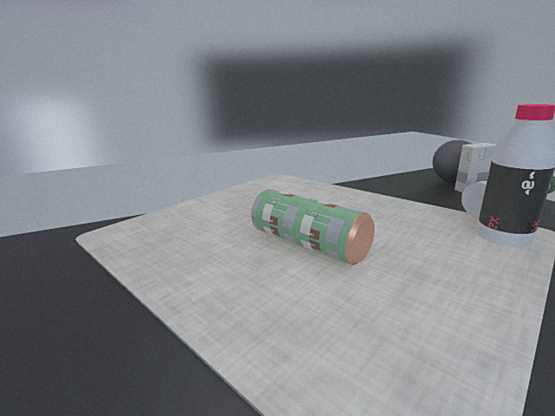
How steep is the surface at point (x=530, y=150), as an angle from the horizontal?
around 65°
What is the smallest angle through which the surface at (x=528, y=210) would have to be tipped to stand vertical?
around 0°
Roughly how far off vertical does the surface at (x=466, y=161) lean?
around 1°
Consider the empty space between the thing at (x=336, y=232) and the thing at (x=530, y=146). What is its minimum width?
around 5 inches
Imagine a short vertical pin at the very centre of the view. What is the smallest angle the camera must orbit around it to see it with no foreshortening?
around 21°
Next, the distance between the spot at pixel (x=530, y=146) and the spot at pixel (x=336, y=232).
around 8 inches
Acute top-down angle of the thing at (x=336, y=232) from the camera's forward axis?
around 47°
